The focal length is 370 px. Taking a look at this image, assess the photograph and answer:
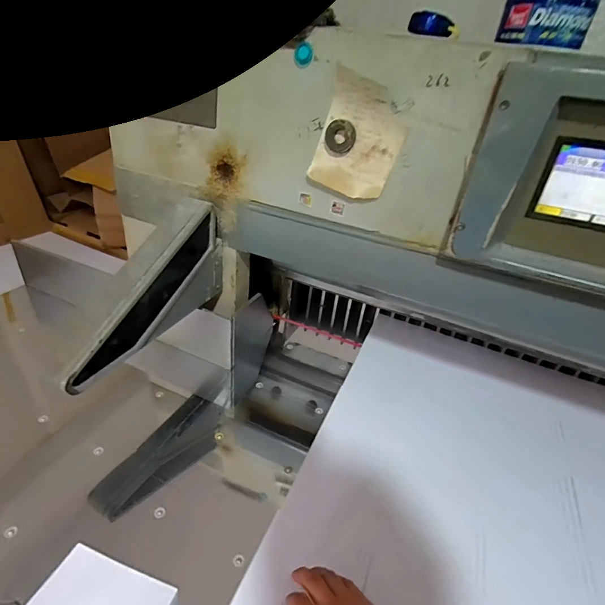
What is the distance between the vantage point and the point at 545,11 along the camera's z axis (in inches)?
18.74

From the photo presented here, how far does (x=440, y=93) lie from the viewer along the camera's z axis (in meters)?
0.51

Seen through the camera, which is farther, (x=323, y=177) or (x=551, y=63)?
(x=323, y=177)

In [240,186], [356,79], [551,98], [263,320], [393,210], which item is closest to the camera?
[551,98]

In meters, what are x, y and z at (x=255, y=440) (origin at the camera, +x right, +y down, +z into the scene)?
(-0.138, 0.404, 1.069)

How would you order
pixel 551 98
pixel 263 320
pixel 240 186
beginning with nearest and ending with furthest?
pixel 551 98
pixel 240 186
pixel 263 320

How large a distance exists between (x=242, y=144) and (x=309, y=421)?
2.588 feet

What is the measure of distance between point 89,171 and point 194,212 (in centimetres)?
194.1

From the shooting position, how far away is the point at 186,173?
2.361ft

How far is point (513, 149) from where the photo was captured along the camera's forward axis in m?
0.48

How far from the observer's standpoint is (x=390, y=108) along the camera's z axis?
1.757 feet

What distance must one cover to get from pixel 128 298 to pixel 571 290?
2.185 feet

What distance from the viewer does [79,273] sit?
1.01 metres

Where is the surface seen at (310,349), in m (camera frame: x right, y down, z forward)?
(0.024, 0.152, 1.174)

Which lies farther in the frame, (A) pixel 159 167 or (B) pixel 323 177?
(A) pixel 159 167

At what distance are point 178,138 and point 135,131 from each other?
102 mm

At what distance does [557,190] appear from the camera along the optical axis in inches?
20.13

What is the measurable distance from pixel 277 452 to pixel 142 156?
0.83 meters

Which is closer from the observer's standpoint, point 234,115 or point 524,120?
point 524,120

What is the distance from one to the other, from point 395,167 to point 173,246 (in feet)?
1.28

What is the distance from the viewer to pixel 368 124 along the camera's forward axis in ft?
1.82

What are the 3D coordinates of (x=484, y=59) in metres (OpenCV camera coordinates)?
(0.235, -0.314, 0.472)

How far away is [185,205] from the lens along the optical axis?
2.235ft
